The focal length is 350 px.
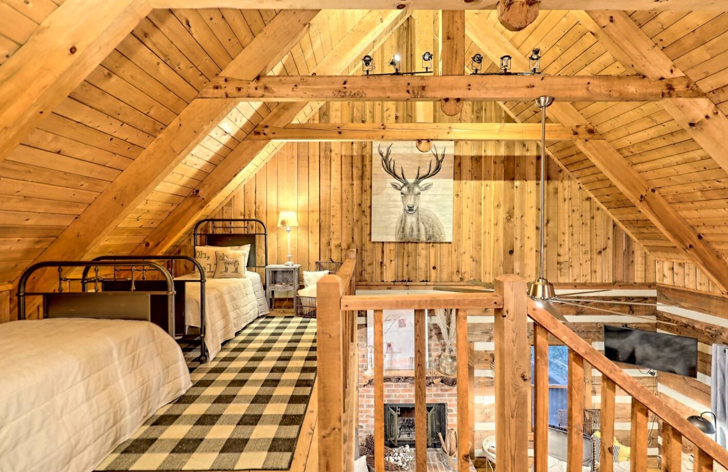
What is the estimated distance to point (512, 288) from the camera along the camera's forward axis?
1298 millimetres

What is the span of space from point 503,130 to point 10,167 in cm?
391

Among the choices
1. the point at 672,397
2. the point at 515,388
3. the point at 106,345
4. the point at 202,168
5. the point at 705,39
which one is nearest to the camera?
the point at 515,388

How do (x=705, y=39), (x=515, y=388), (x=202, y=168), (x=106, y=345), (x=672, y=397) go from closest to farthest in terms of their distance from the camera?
(x=515, y=388), (x=106, y=345), (x=705, y=39), (x=202, y=168), (x=672, y=397)

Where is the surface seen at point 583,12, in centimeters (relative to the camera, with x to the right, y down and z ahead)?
(162, -165, 257)

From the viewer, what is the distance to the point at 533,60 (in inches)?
102

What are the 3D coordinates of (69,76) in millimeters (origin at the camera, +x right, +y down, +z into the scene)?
(-1370, -743, 1626)

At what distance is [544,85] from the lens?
8.14 feet

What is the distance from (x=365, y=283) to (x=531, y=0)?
386 cm

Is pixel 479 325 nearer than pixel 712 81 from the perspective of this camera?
No

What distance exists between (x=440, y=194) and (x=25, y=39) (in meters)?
4.28

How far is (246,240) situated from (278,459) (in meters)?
3.41

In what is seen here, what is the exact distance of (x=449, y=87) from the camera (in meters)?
2.52

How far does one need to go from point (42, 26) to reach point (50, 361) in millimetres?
1431

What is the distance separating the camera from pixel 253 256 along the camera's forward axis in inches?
188

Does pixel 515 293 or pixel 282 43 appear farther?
pixel 282 43

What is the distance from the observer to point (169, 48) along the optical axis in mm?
2037

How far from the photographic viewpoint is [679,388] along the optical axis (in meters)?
4.51

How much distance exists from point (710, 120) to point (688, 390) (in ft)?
12.4

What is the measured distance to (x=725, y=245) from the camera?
349cm

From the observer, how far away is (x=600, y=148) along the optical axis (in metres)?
3.52

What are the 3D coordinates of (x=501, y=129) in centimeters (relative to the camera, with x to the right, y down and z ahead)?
(145, -112, 368)

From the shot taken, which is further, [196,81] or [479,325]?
[479,325]
